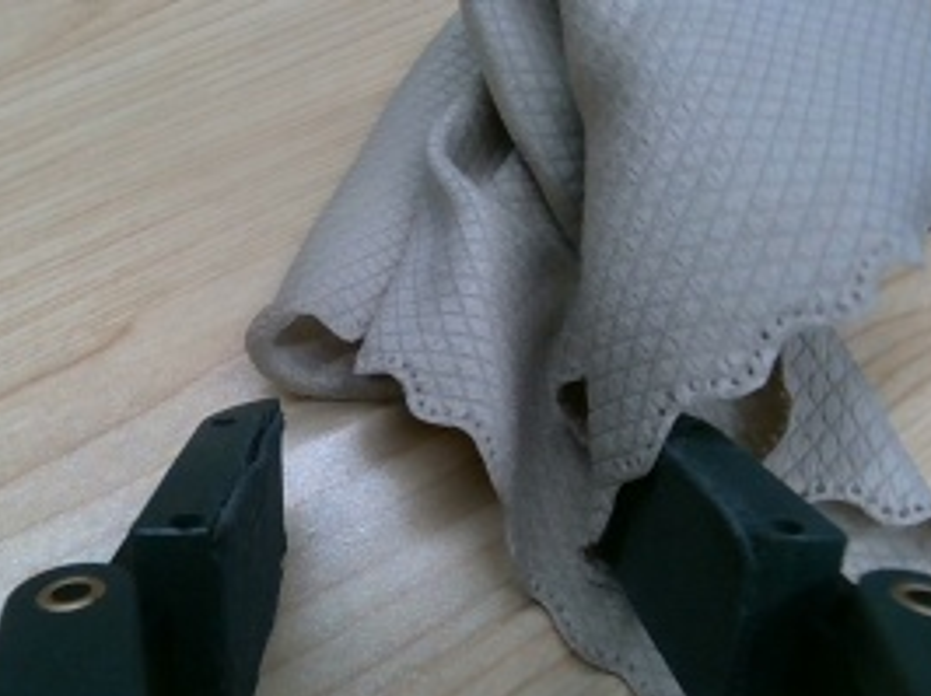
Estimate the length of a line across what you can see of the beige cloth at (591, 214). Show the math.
Actual size ~ 9.0 cm
Endpoints: (406, 78), (894, 436)
Size in the image = sqrt((894 - 406)**2 + (436 - 78)**2) = 605 px
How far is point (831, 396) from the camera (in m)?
0.094
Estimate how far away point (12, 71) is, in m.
0.165
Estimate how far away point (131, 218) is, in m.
0.143
